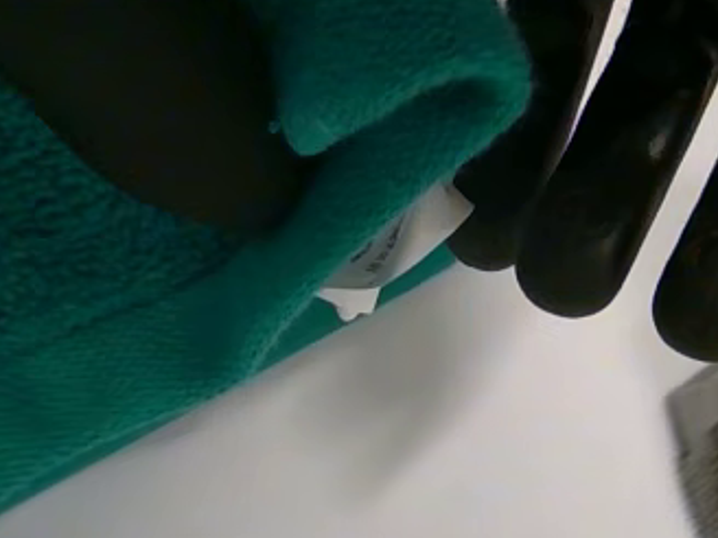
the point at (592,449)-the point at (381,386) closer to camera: the point at (381,386)
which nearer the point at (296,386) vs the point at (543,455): the point at (296,386)
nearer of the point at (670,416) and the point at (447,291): the point at (447,291)
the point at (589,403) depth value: 0.232 m
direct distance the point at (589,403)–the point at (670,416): 0.039 m
